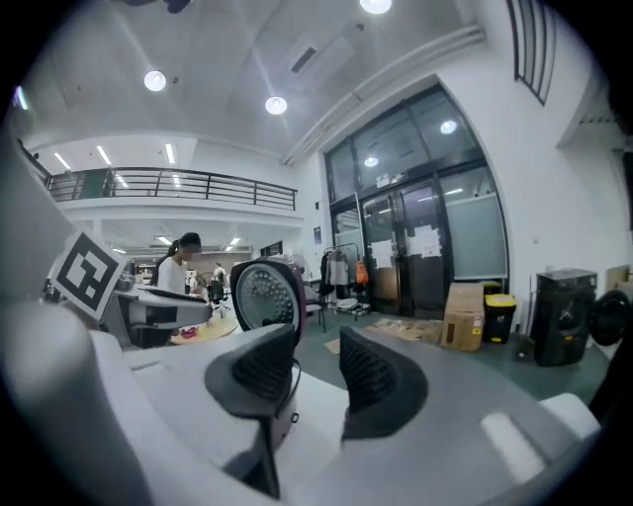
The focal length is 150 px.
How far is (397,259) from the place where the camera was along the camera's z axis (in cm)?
266.7

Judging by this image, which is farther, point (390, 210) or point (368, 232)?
point (368, 232)

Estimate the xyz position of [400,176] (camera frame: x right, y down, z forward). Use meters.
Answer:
(1.536, -1.458, 2.421)

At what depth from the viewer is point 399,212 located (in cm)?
258.6

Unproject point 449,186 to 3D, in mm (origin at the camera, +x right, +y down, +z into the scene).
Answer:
(2156, -1112, 1859)

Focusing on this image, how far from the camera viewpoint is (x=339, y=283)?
325.1 cm

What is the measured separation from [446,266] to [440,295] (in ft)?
1.622

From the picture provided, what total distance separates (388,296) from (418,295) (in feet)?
2.037

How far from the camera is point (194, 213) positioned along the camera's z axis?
2.643 meters

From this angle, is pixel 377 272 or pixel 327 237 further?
pixel 327 237

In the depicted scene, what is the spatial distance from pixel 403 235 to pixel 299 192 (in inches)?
133.61

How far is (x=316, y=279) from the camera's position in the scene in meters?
3.929

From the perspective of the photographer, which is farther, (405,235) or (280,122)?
(280,122)

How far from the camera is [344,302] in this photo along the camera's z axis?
10.724ft

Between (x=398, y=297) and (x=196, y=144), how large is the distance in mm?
6142

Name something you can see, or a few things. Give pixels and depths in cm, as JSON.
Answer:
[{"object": "cooker", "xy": [265, 296], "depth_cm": 39.4}]

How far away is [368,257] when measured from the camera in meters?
3.161

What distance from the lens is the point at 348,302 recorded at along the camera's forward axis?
323.0cm
